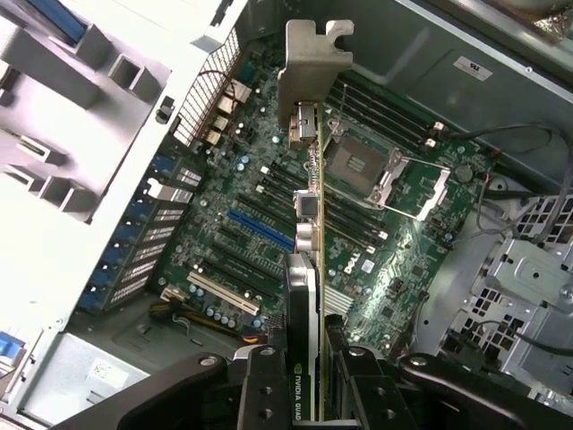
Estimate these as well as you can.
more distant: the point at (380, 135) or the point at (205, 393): the point at (380, 135)
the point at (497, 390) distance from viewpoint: 9 cm
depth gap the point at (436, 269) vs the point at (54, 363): 16 cm
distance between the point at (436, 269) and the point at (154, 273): 32 cm
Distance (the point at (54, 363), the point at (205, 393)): 22 cm
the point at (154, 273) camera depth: 40 cm
